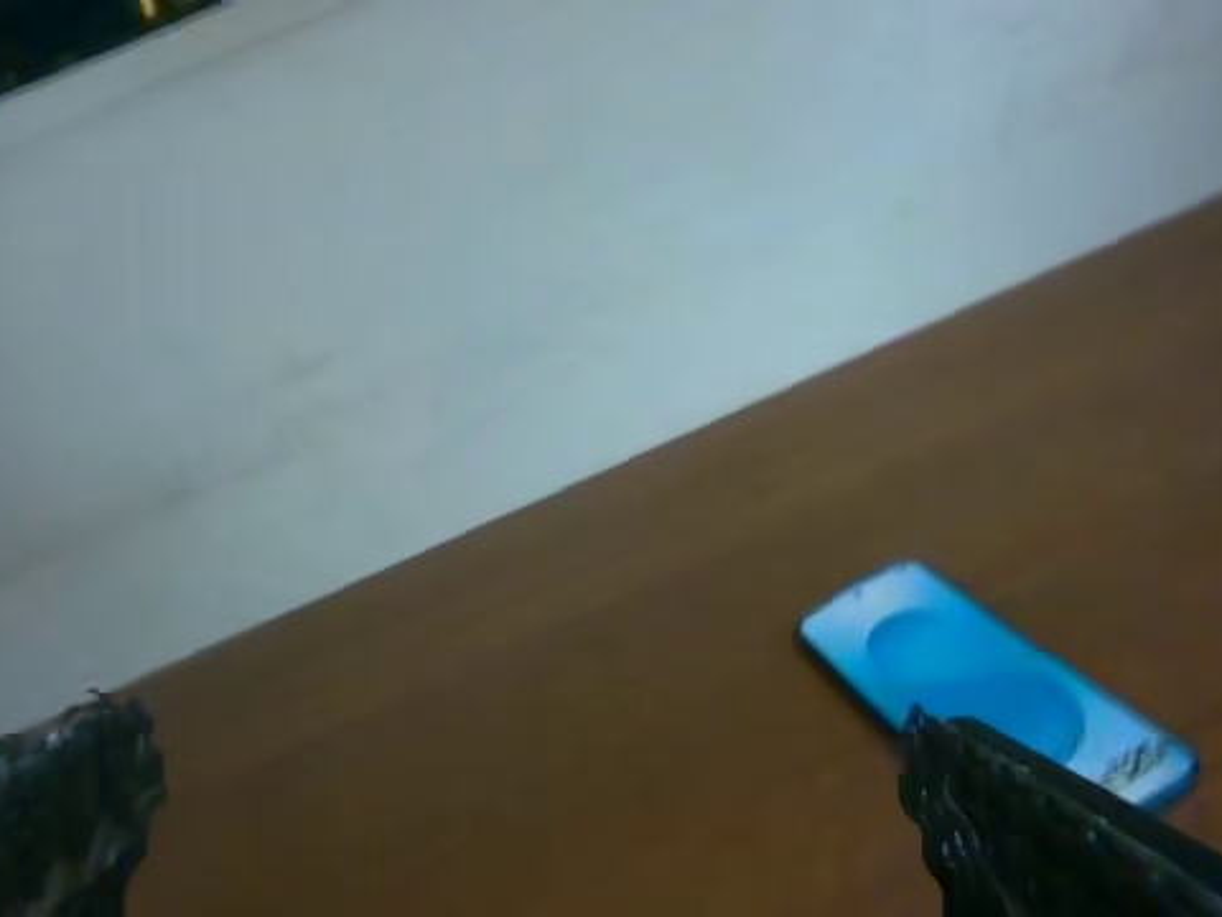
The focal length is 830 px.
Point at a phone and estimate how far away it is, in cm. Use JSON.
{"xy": [907, 638], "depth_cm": 39.5}
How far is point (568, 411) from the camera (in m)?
0.627
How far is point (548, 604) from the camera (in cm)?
53.6
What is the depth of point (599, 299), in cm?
59.8
